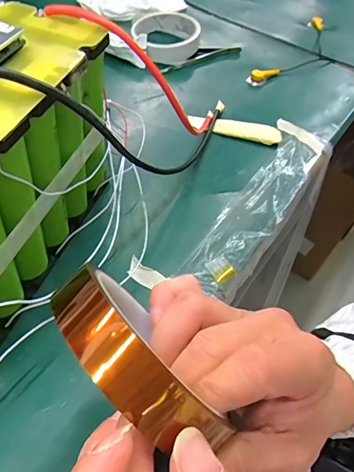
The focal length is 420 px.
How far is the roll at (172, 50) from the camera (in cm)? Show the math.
Opposite edges: (131, 31), (201, 31)
Physical span ≈ 9.3 cm
Span in the image = 201 − 131 = 70 px
Depth = focal length × physical span ÷ span in the image = 420 × 9.3 ÷ 70 = 55.8 cm
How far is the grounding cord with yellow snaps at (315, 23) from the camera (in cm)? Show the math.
Opposite edges: (249, 84), (323, 19)
Physical span ≈ 13.8 cm
Span in the image = √((323 − 249)² + (84 − 19)²) = 98 px
Depth = focal length × physical span ÷ span in the image = 420 × 13.8 ÷ 98 = 59.1 cm
